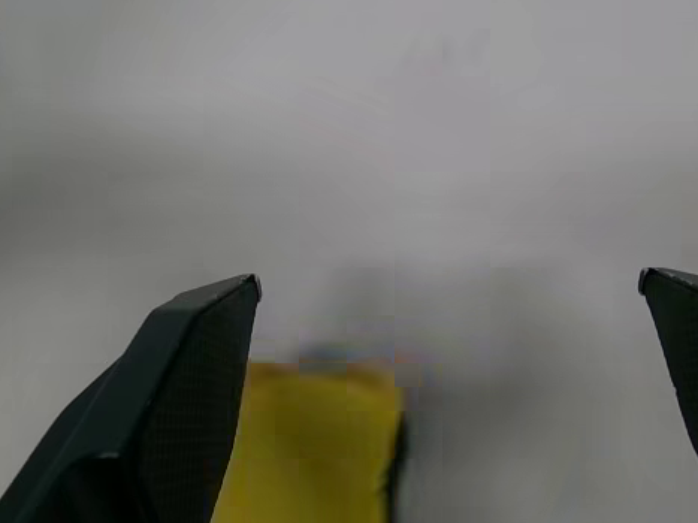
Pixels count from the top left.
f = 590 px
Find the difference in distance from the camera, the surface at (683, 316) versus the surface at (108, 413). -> about 2.4 cm
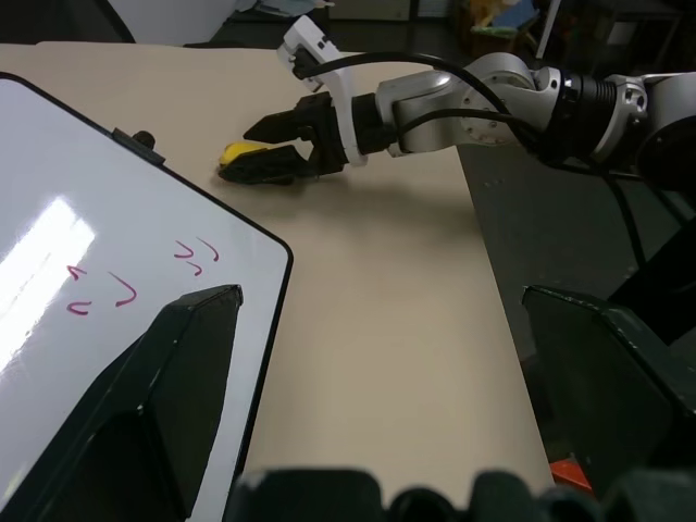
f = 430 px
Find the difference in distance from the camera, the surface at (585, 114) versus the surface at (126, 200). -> about 5.8 cm
